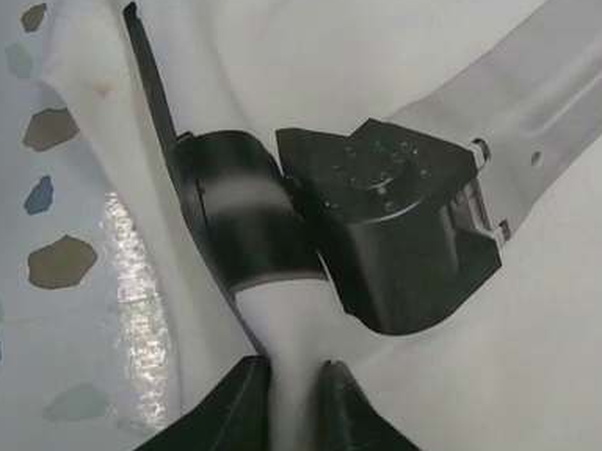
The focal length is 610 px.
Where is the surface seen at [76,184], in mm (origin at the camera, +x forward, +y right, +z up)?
(181, -65, 12)

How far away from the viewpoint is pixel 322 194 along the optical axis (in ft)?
0.503

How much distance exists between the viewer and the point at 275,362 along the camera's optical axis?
13.7 centimetres

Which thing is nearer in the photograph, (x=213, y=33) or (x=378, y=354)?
(x=378, y=354)

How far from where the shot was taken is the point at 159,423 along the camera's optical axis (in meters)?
0.167

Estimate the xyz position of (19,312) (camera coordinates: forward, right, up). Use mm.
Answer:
(170, -78, -24)

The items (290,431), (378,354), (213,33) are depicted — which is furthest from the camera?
(213,33)

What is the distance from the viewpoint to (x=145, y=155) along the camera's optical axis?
17.9cm

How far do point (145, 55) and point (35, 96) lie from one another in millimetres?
42

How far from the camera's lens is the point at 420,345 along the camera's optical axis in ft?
0.533

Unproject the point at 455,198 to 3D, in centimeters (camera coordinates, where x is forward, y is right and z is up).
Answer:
(15.9, 4.0, 0.7)

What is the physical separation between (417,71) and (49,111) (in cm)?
10.9

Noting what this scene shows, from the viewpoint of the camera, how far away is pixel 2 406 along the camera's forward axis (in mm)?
164

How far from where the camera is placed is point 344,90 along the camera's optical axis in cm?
18.3

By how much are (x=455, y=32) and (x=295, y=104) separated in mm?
55

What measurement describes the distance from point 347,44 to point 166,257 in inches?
3.28

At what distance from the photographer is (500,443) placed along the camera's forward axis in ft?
0.530

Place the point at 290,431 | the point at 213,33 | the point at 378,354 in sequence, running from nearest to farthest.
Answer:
the point at 290,431 < the point at 378,354 < the point at 213,33

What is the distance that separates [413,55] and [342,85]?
0.024 m

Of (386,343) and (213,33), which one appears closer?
(386,343)

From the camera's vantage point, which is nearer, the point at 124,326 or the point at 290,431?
the point at 290,431

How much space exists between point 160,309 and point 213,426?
8.2 centimetres

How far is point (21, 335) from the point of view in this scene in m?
0.169
